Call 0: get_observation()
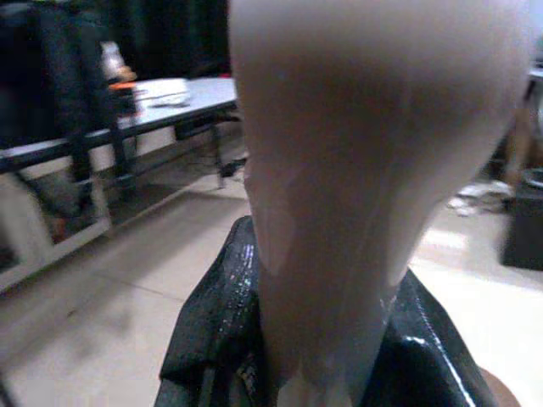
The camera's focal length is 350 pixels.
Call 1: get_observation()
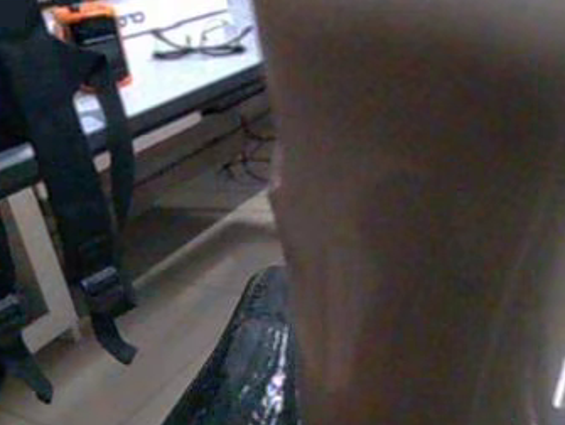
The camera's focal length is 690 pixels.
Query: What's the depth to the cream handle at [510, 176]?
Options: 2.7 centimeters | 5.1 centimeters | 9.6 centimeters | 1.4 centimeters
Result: 5.1 centimeters
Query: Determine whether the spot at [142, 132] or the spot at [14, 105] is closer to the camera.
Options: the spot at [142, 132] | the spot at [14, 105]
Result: the spot at [14, 105]
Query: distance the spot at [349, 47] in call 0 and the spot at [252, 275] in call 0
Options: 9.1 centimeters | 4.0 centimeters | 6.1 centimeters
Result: 4.0 centimeters
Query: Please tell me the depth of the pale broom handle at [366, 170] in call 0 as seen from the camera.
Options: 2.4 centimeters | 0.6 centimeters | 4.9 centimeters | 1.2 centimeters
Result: 4.9 centimeters
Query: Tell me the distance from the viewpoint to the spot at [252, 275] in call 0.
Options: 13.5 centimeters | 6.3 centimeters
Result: 6.3 centimeters
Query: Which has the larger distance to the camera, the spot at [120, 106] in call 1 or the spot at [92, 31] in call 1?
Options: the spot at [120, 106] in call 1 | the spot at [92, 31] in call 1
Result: the spot at [92, 31] in call 1
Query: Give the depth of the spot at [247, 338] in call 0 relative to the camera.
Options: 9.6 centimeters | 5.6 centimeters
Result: 5.6 centimeters
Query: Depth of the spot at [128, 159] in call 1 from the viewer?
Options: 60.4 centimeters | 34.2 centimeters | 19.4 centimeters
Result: 60.4 centimeters
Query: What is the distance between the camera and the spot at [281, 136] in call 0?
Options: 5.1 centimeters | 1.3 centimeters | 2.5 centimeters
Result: 5.1 centimeters
